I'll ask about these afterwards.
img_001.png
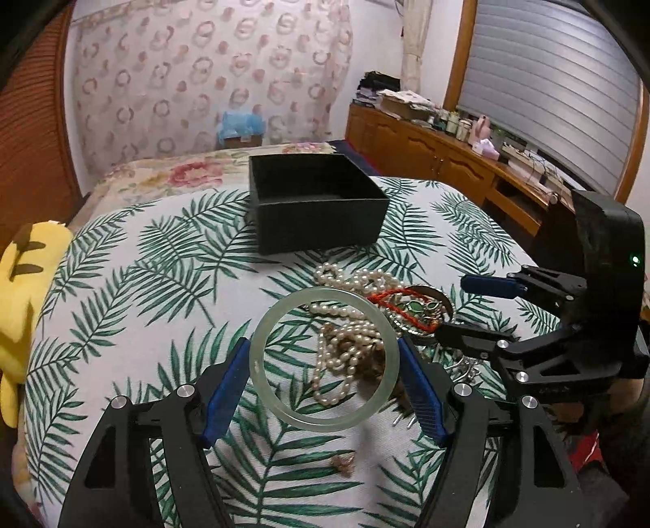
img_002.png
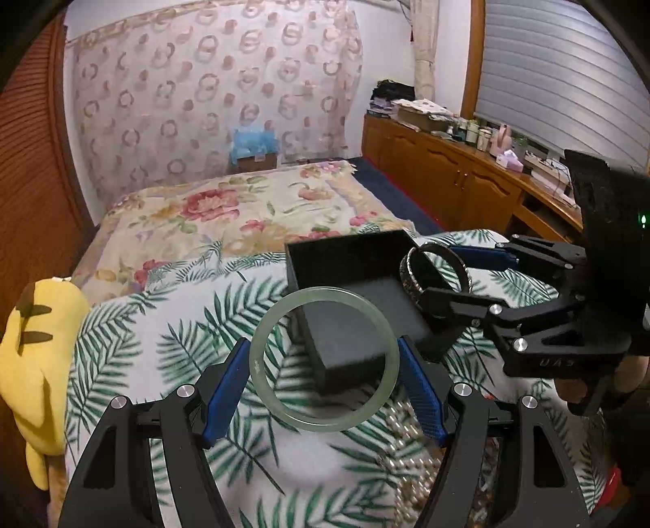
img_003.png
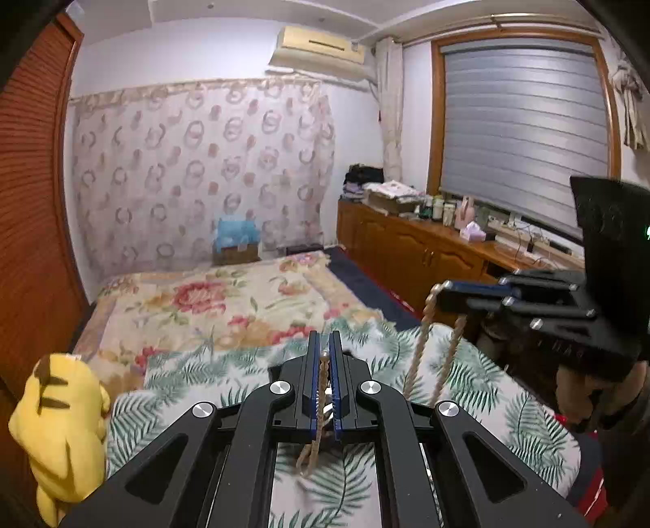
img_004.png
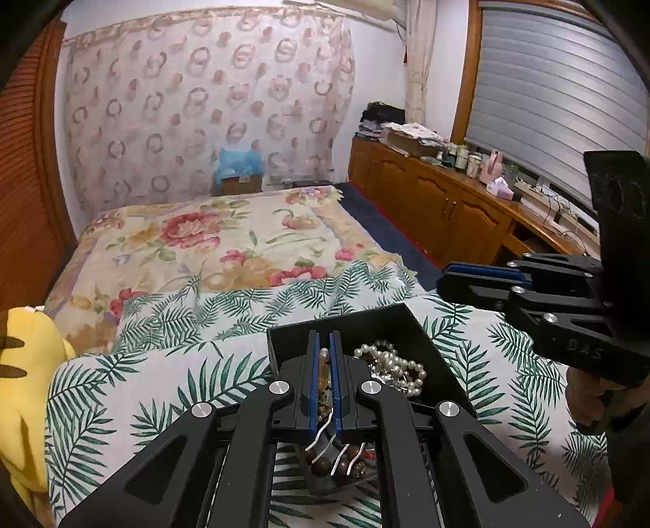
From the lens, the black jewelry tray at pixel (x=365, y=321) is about 218mm away.
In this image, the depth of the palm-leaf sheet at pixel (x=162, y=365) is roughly 197mm.
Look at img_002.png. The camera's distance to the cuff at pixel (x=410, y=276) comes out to 159mm.
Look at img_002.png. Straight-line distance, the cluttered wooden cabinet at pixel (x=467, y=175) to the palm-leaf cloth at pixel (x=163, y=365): 1575mm.
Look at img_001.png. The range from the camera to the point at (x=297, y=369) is 164mm.
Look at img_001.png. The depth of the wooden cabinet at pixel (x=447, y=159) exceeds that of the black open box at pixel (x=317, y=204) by 1058mm.
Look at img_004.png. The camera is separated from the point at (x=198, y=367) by 205mm.
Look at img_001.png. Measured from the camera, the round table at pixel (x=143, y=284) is 191mm away.
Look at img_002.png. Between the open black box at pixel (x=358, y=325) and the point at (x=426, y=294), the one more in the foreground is the point at (x=426, y=294).
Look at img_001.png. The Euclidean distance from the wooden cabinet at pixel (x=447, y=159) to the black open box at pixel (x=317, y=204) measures 1453mm.
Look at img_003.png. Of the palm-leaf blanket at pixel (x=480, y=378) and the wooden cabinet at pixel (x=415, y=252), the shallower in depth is the palm-leaf blanket.
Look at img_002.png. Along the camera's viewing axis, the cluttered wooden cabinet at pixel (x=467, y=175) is 1208mm out.
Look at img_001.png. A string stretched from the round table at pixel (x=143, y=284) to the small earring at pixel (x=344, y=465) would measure 224mm.
